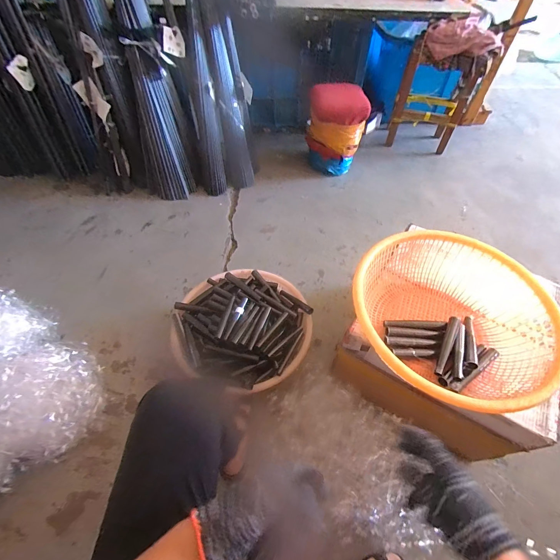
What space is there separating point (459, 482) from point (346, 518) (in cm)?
47.9

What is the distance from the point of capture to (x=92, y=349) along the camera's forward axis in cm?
91.6

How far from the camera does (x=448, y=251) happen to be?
2.249ft

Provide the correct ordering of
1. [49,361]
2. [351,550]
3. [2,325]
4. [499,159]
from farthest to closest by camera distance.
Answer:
[499,159], [2,325], [49,361], [351,550]

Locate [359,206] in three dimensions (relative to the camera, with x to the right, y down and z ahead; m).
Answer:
(0.385, -0.341, 1.362)

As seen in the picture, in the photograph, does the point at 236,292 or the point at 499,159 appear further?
the point at 499,159

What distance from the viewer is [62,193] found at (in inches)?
54.97

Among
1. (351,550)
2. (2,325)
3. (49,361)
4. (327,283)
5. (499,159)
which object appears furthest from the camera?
(499,159)

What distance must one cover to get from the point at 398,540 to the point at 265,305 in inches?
26.33

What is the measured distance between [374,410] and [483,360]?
31.3 centimetres

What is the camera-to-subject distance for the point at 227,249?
3.929ft

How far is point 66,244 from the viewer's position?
1.204 m

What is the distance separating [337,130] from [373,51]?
0.726m

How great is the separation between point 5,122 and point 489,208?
2.163m

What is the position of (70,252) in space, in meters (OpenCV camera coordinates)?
(-0.803, -0.096, 1.177)

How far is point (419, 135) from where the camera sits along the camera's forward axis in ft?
5.224

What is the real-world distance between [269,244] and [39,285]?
3.056 feet

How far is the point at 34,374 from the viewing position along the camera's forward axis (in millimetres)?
668

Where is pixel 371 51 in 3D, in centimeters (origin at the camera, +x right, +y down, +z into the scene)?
(51.7, -124.3, 164.9)

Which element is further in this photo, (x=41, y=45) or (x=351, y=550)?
(x=41, y=45)

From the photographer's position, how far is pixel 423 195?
139.0 cm

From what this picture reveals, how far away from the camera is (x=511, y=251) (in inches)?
45.98

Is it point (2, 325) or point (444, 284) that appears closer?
point (444, 284)
